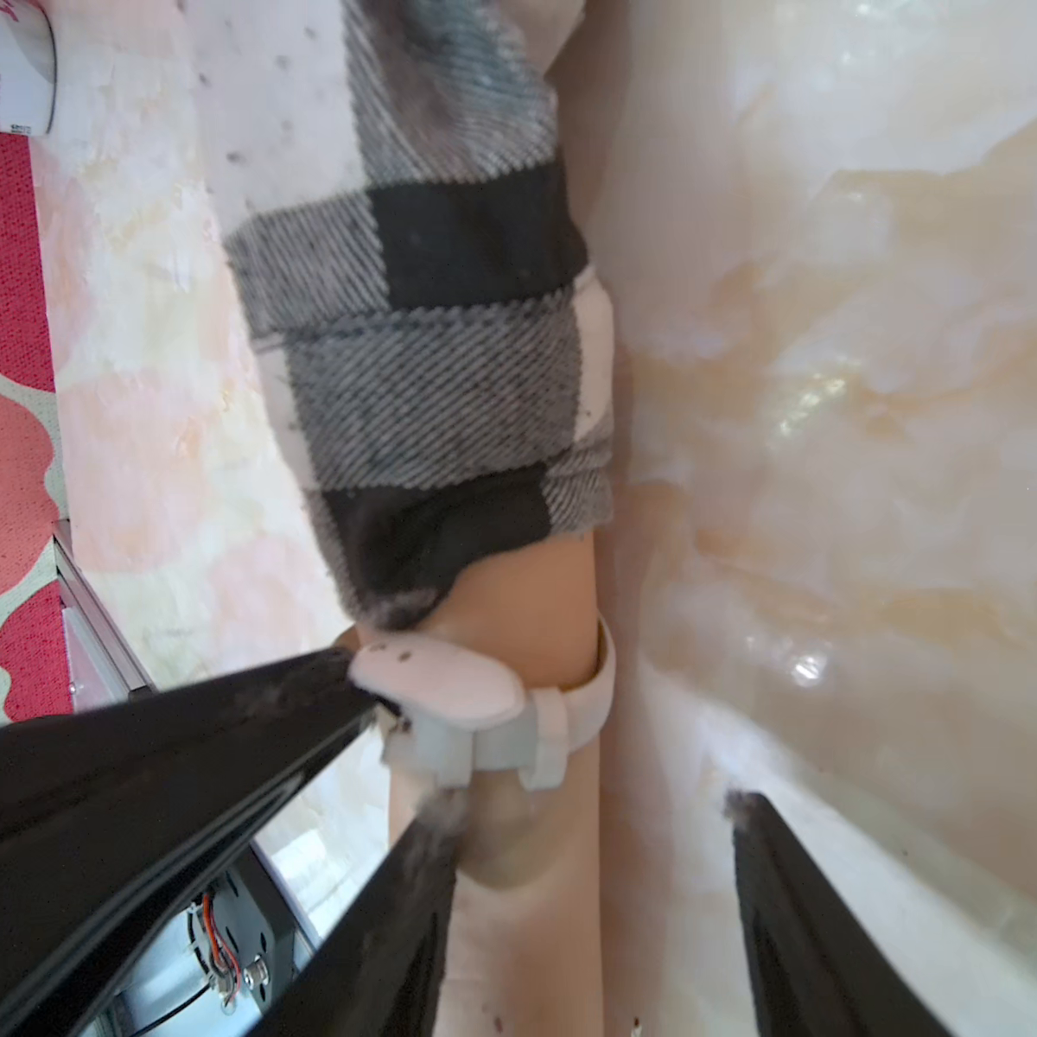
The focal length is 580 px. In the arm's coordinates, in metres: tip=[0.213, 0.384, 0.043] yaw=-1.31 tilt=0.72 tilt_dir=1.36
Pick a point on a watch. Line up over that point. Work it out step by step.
Watch: at (500, 728)
Where the gripper would land: (680, 756)
Offset right in the image: about -0.005 m
Offset up in the image: about 0.022 m
Image right, in the arm's axes = (cos(yaw), sin(yaw)) = (cos(-1.31), sin(-1.31)) = (0.258, -0.966)
Image up, in the arm's axes = (-sin(yaw), cos(yaw)) = (0.966, 0.258)
Move = offset right * image right + offset up * image up = -0.005 * (0.258, -0.966) + 0.022 * (0.966, 0.258) = (0.020, 0.011) m
Goal = tip + move = (0.213, 0.384) + (0.020, 0.011) = (0.233, 0.395) m
Distance to move = sqrt(0.020^2 + 0.011^2) = 0.023 m
Lined up already (within 0.02 m)? 0.023 >= 0.02, so no
